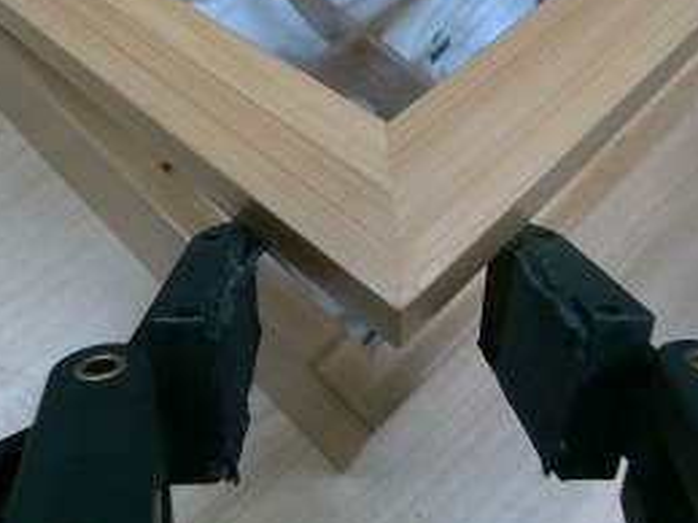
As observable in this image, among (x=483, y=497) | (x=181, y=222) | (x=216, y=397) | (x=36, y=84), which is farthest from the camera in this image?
(x=483, y=497)

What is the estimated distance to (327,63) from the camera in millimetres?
168

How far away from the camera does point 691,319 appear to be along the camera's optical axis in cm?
22.0

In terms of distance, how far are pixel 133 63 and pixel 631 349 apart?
0.305ft

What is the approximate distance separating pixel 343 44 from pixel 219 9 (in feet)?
0.12

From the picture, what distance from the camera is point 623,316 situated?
0.246ft

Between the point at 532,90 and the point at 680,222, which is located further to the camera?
the point at 680,222

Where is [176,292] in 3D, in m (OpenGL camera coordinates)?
(-0.025, -0.004, -0.083)

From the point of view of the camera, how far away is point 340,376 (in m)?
0.12

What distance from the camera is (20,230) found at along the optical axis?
212 millimetres

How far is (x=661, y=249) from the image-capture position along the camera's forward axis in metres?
0.23

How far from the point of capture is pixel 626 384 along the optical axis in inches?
3.09

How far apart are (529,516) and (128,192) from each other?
155mm

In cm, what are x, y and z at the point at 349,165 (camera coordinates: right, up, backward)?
(0.0, 1.5, -9.3)

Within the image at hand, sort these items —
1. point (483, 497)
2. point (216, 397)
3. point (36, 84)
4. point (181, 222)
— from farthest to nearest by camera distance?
point (483, 497)
point (36, 84)
point (181, 222)
point (216, 397)

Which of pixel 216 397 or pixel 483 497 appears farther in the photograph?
pixel 483 497

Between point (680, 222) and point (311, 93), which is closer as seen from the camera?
point (311, 93)

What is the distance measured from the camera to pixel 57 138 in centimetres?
18.0

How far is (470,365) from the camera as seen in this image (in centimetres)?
20.4

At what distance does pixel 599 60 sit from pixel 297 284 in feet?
0.22

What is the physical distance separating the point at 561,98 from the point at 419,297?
44 mm

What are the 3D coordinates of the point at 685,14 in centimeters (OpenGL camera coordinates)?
(6.1, 4.5, -10.9)

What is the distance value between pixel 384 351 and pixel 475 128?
0.163ft
